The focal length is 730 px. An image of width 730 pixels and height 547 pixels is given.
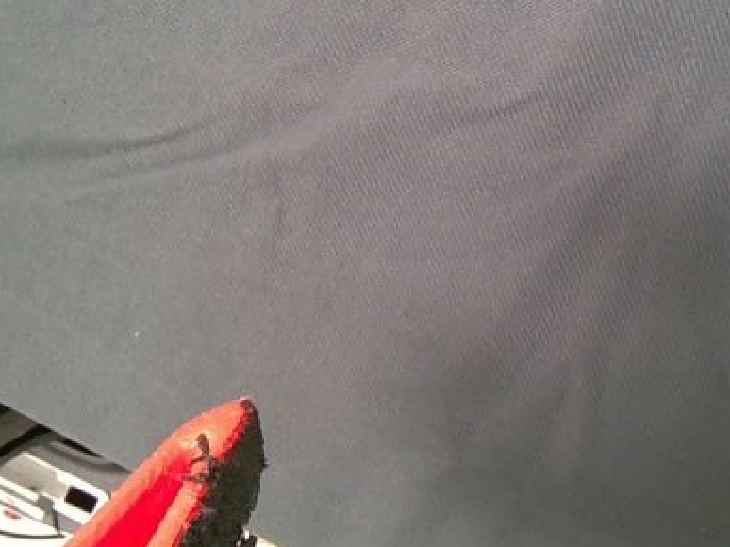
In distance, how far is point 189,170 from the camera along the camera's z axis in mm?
174

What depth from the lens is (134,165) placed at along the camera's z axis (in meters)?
0.177

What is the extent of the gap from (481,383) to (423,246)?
0.121ft

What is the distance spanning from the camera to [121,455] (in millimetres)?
203

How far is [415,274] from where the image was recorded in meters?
0.170

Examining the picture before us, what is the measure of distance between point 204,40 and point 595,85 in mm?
85

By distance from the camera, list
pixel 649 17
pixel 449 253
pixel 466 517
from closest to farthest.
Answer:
1. pixel 649 17
2. pixel 449 253
3. pixel 466 517

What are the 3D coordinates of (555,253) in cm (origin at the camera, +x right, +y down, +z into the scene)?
(4.3, -0.4, 16.2)

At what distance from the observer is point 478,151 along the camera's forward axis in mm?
158

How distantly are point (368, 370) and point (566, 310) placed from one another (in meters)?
0.050

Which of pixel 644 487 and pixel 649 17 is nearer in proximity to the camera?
pixel 649 17

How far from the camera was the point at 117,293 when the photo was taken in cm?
18.8

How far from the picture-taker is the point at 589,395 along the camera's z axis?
170mm

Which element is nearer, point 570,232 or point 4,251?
point 570,232

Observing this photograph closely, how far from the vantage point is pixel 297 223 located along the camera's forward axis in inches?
6.79

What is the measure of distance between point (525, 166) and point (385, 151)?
0.102 feet

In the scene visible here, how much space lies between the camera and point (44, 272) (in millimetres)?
190

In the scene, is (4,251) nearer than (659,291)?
No

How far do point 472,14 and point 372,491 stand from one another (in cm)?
12.0

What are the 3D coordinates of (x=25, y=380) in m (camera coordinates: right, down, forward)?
(-0.087, 0.027, 0.202)

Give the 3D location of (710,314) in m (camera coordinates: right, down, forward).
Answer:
(0.079, 0.009, 0.158)

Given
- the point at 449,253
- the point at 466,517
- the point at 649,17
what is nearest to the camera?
the point at 649,17

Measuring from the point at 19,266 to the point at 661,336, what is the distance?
157mm
